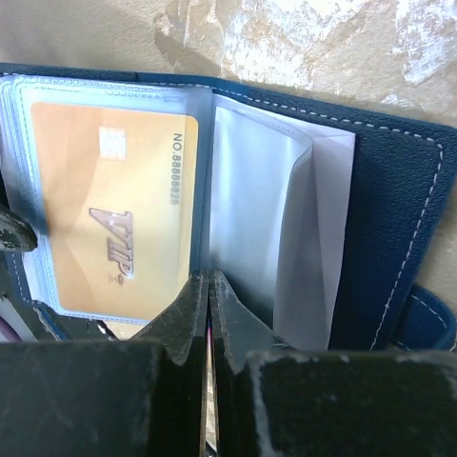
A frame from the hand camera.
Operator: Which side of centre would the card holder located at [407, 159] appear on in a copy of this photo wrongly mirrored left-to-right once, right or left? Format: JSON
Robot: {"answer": "left"}
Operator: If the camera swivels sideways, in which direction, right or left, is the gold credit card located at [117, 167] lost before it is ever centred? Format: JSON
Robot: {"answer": "right"}
